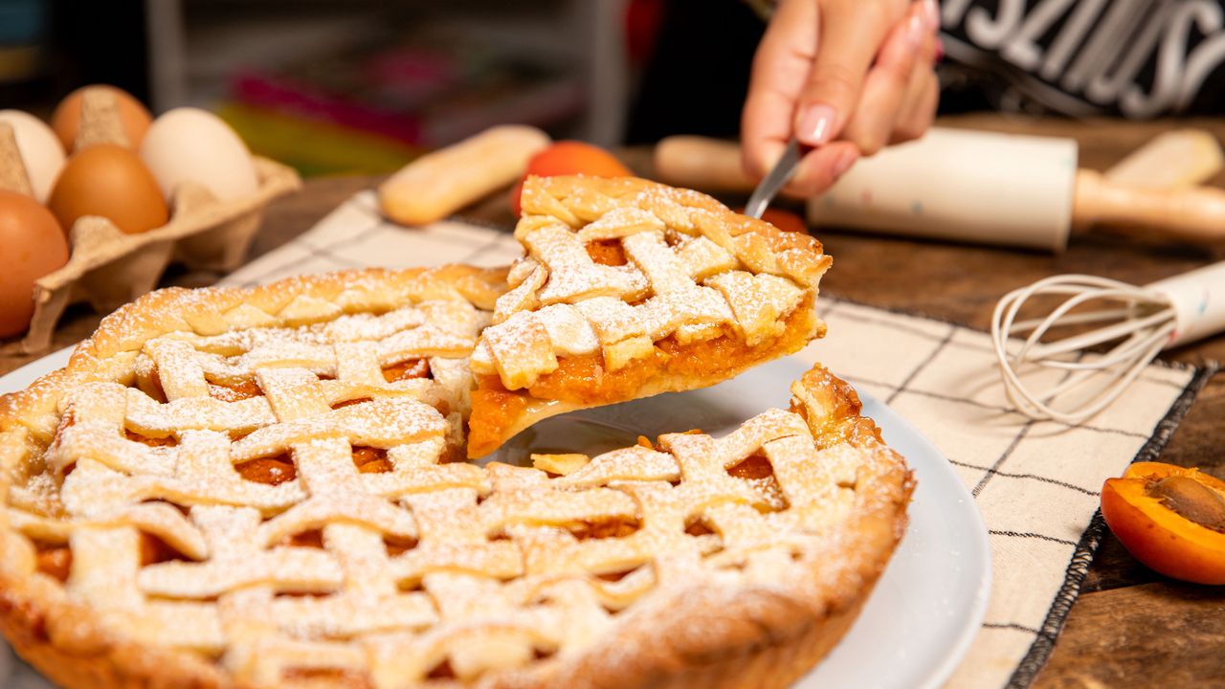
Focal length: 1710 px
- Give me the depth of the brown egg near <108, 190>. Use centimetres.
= 64.8
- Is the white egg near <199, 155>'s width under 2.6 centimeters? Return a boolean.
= False
